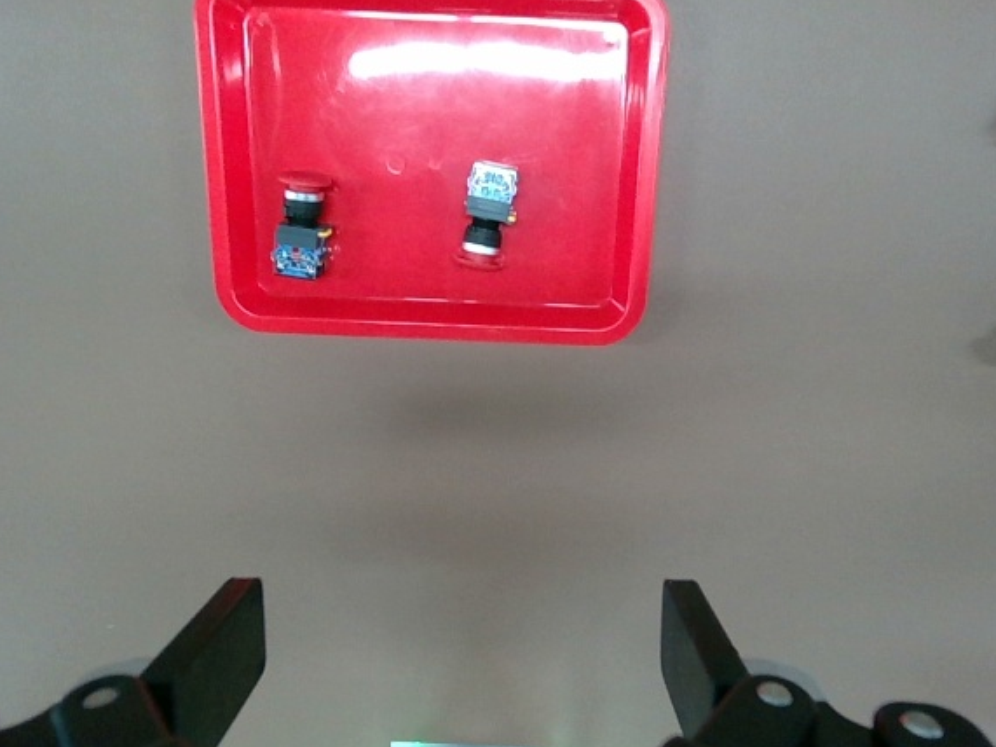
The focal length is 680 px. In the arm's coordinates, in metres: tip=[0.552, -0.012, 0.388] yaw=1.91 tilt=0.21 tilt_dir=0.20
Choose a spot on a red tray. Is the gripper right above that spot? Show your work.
Red tray: at (375, 77)
Spot straight below the gripper: (508, 274)
Gap right in the image ≈ -0.095 m
Gap up in the image ≈ 0.150 m
Image right, in the arm's axes = (cos(yaw), sin(yaw)) = (cos(1.91), sin(1.91)) = (-0.333, 0.943)
Image up, in the arm's axes = (-sin(yaw), cos(yaw)) = (-0.943, -0.333)
Move = gap right × image right + gap up × image up = -0.095 × (-0.333, 0.943) + 0.150 × (-0.943, -0.333) = (-0.110, -0.140) m
Target = tip + move = (0.552, -0.012) + (-0.110, -0.140) = (0.442, -0.152) m
Length of the move = √((-0.110)² + (-0.140)²) = 0.178 m
Lined up (within 0.02 m)? 0.178 ≥ 0.02, so no
